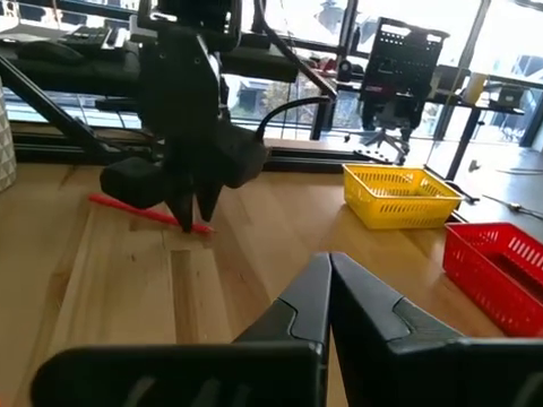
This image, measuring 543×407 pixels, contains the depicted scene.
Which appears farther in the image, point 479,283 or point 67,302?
point 479,283

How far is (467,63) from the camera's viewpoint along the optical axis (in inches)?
157.14

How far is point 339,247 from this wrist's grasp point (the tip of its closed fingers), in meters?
0.353

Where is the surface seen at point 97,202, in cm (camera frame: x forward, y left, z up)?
(46.0, 21.0, 0.1)

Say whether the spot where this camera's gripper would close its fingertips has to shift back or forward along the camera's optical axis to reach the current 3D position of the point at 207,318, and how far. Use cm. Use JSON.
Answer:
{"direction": "forward", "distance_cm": 21.2}

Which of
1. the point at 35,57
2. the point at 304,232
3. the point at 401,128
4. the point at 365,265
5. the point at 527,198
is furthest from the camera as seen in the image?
the point at 527,198

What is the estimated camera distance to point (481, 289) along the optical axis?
0.375 meters

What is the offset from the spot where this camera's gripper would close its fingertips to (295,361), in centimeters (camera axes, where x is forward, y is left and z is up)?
(-7.4, 1.6, 0.4)

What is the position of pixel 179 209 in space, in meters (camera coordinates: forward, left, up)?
(0.384, 0.094, -0.006)

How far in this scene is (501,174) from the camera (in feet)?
12.004

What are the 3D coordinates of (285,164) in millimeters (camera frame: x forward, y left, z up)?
(639, -26, 68)

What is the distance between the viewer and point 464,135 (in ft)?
9.834

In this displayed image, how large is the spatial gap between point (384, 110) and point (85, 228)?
2.364m

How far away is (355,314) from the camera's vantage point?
72 mm

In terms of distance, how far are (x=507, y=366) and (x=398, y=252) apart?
0.450 meters

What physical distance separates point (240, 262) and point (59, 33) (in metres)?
0.951

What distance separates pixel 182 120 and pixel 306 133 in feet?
10.277

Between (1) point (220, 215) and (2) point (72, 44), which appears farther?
(2) point (72, 44)

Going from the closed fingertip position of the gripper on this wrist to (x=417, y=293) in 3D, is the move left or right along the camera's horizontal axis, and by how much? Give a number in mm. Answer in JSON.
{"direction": "right", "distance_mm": 142}

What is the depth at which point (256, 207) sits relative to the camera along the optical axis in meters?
0.512

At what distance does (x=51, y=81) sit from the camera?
803 mm

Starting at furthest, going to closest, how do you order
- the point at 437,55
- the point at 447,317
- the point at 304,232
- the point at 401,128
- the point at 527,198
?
the point at 527,198
the point at 401,128
the point at 437,55
the point at 304,232
the point at 447,317

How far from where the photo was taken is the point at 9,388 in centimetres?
24.6

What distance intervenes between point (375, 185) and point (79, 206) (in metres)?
0.415

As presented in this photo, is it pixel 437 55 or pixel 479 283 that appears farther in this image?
pixel 437 55

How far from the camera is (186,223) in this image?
0.407m

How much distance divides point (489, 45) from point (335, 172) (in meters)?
4.536
